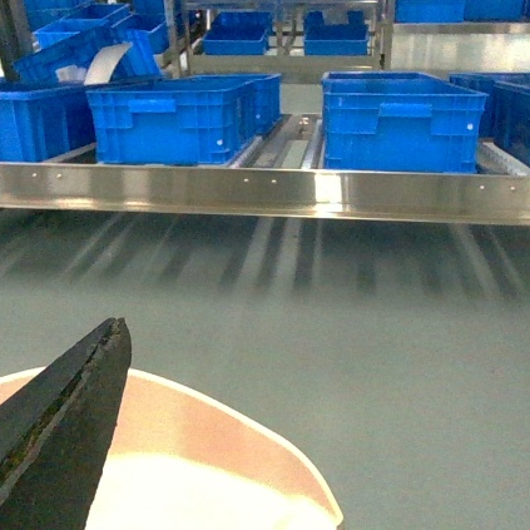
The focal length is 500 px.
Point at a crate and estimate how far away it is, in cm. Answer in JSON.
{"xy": [390, 122], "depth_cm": 103.9}
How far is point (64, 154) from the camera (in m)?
1.273
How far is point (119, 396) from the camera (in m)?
0.098
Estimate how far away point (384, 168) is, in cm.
110.8
